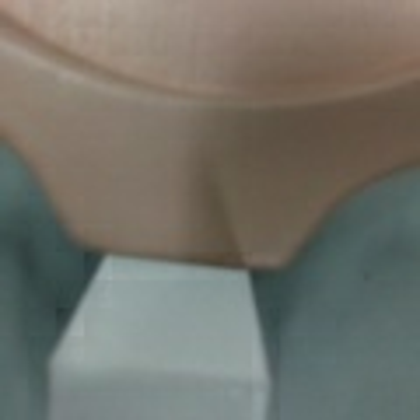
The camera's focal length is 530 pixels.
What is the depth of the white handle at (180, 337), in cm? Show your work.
Physical size ≈ 1.9 cm
Opposite edges: (64, 337), (260, 337)
Apparent size = 260 - 64 = 196 px
Depth = focal length * physical size / apparent size = 530 * 1.9 / 196 = 5.1 cm
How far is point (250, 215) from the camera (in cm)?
6.8
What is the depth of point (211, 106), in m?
0.07
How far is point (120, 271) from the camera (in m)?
0.06
